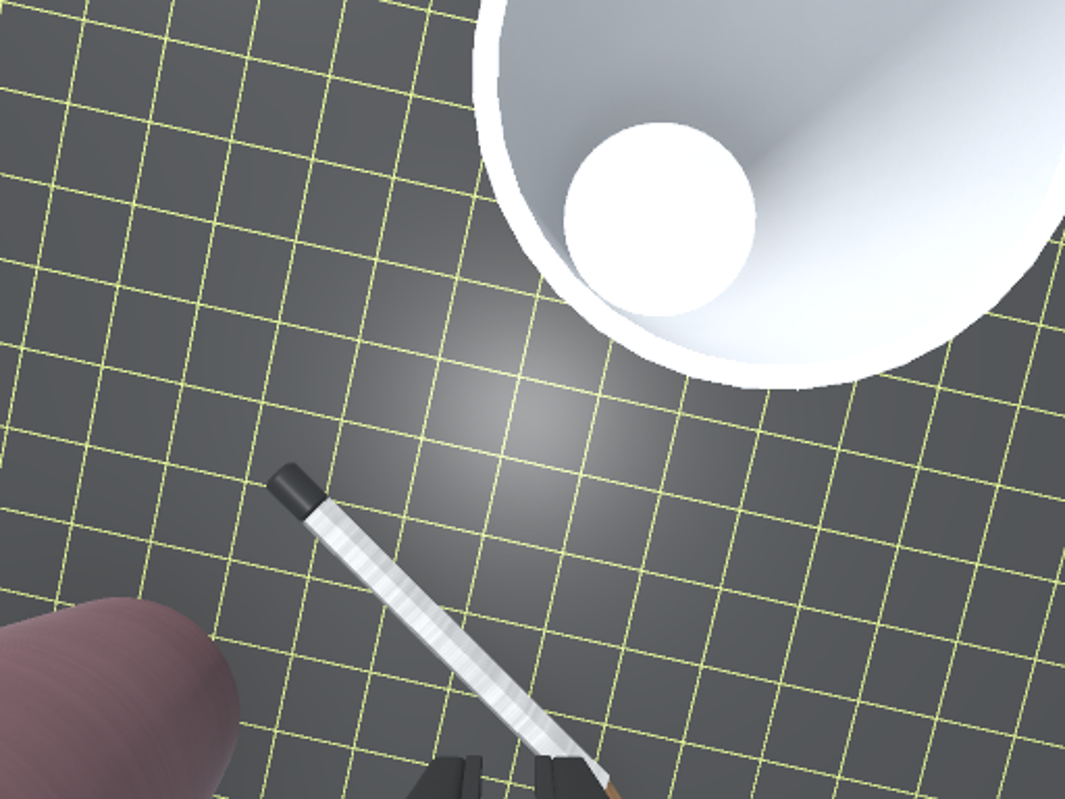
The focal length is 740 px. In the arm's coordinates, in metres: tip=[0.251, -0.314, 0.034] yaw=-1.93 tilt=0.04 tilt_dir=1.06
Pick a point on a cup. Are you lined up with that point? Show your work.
Cup: at (776, 171)
Where the gripper would land: (520, 596)
Offset right in the picture ≈ 0.057 m
Offset up in the picture ≈ 0.105 m
Picture right, in the arm's axes = (cos(yaw), sin(yaw)) = (cos(-1.93), sin(-1.93)) = (-0.352, -0.936)
Picture up, in the arm's axes = (-sin(yaw), cos(yaw)) = (0.936, -0.352)
Move = offset right * picture right + offset up * picture up = 0.057 * (-0.352, -0.936) + 0.105 * (0.936, -0.352) = (0.078, -0.090) m
Goal = tip + move = (0.251, -0.314) + (0.078, -0.090) = (0.329, -0.404) m
Distance to move = sqrt(0.078^2 + (-0.090)^2) = 0.119 m
Lined up (within 0.02 m)? 0.119 >= 0.02, so no
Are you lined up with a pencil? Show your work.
Pencil: at (425, 616)
Where the gripper would land: (520, 596)
Offset right in the picture ≈ -0.024 m
Offset up in the picture ≈ -0.002 m
Picture right, in the arm's axes = (cos(yaw), sin(yaw)) = (cos(-1.93), sin(-1.93)) = (-0.352, -0.936)
Picture up, in the arm's axes = (-sin(yaw), cos(yaw)) = (0.936, -0.352)
Move = offset right * picture right + offset up * picture up = -0.024 * (-0.352, -0.936) + (-0.002) * (0.936, -0.352) = (0.007, 0.023) m
Goal = tip + move = (0.251, -0.314) + (0.007, 0.023) = (0.258, -0.291) m
Distance to move = sqrt(0.007^2 + 0.023^2) = 0.024 m
Lined up (within 0.02 m)? 0.024 >= 0.02, so no
